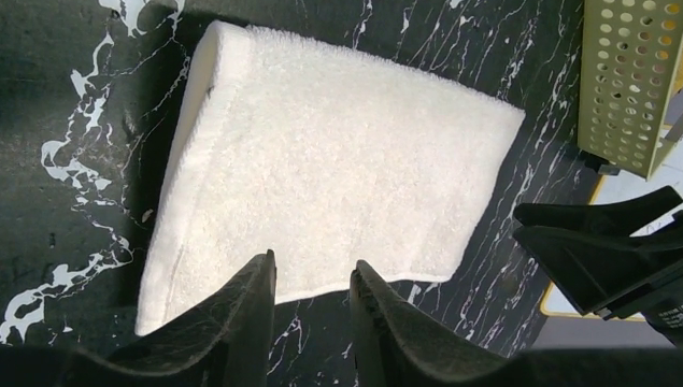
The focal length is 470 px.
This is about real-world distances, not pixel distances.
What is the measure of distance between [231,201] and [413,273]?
0.199 m

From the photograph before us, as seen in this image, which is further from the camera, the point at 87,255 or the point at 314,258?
the point at 314,258

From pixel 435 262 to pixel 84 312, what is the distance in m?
0.265

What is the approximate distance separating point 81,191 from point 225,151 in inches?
2.43

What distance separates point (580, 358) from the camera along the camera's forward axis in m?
0.033

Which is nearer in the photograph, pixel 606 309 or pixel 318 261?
pixel 318 261

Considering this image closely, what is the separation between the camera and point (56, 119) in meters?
0.169

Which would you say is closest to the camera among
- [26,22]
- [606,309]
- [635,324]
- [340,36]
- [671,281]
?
[26,22]

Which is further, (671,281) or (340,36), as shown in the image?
(671,281)

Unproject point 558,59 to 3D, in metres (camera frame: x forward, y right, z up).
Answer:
(0.436, 0.198, 0.122)

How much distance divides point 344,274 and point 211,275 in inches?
4.36

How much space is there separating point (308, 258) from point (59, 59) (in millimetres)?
169

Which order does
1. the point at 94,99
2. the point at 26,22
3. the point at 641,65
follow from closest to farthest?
the point at 26,22, the point at 94,99, the point at 641,65

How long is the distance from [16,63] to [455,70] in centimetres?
26.6

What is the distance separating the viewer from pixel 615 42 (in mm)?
421

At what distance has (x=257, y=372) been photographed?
0.329 feet

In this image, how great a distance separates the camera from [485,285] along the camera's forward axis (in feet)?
1.851

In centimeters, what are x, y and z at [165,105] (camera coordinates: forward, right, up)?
(19.7, -7.6, 3.8)

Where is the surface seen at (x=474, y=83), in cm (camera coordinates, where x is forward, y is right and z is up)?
(35.6, 9.9, 8.2)

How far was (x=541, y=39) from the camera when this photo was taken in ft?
1.306

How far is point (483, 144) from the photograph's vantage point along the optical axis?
0.362 m

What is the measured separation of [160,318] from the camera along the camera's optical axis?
0.216m

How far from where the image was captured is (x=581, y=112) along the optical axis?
0.514m
